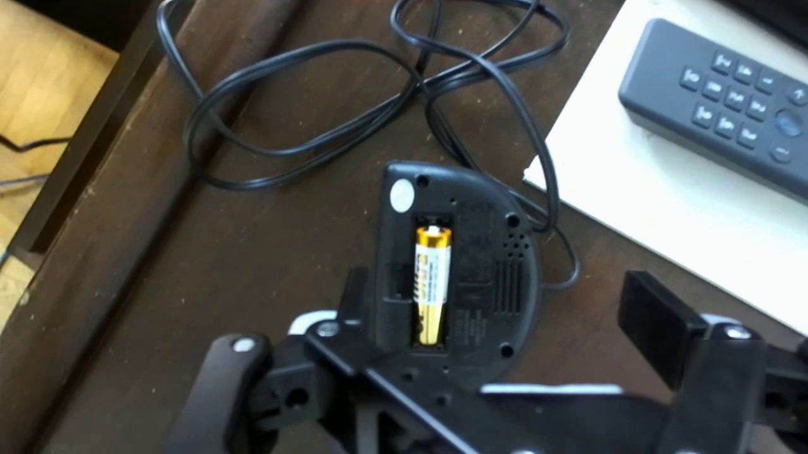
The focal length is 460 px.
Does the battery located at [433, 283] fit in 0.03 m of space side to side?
Yes.
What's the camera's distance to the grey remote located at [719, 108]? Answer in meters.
0.184 m.
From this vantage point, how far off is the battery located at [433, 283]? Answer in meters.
0.189 m.
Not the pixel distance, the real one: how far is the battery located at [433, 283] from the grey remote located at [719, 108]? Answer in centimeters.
13.3 cm.
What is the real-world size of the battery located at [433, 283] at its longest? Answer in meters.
0.050 m.
